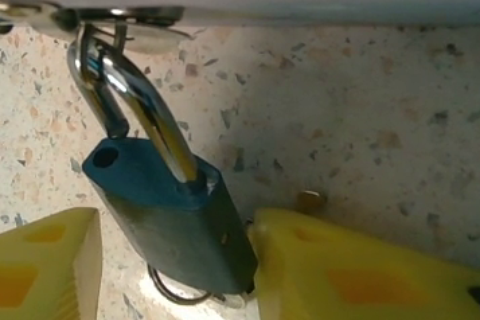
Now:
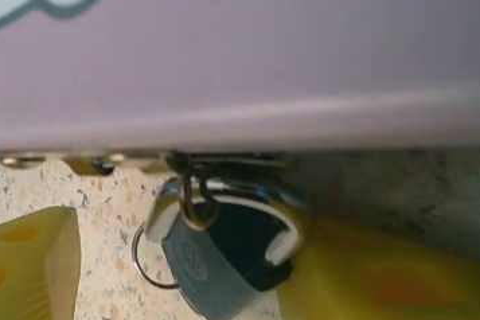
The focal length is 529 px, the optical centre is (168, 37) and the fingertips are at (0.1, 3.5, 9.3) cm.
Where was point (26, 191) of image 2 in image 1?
out of view
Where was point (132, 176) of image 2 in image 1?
[42, 33]
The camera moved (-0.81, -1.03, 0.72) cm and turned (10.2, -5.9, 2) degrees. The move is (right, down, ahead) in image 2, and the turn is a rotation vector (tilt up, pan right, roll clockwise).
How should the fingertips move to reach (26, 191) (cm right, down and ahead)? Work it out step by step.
Same point in image 1: out of view, so can't triangulate
Estimated depth ≈ 15.9 cm
Right of the camera = (x - centre x) × depth / focal length = (26 - 168) × 15.9 / 529 = -4.3 cm
Down from the camera = (y - centre y) × depth / focal length = (191 - 37) × 15.9 / 529 = 4.6 cm
Offset = (right, down, depth) - fingertips = (-4.3, 4.6, 15.9) - (0.1, 3.5, 9.3) = (-4.4, 1.1, 6.6) cm
Is that point where the fingertips would close? no
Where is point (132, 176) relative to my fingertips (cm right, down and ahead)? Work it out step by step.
Same point in image 1: (42, 33)
Lens distortion: small
With the camera's turn undone = (42, 33) rotated by (-10.2, 5.9, -2) degrees = (99, 131)
Disparity in y = 131 - 176 = -45 px
Pixels from centre = 131 - 37 = 94 px
Depth = (focal length × move down - pixels from centre × move ahead) / disparity = (529 × (-1.03) - 94 × 0.72) / (-45) = (-544.87 - 67.68) / (-45) = -612.55 / (-45) = 13.6 cm
Right of the camera = (x - centre x) × depth / focal length = (132 - 168) × 13.6 / 529 = -0.9 cm
Down from the camera = (y - centre y) × depth / focal length = (176 - 37) × 13.6 / 529 = 3.6 cm
Offset = (right, down, depth) - fingertips = (-0.9, 3.6, 13.6) - (0.1, 3.5, 9.3) = (-1.0, 0.1, 4.3) cm
Is that point where the fingertips would close? no
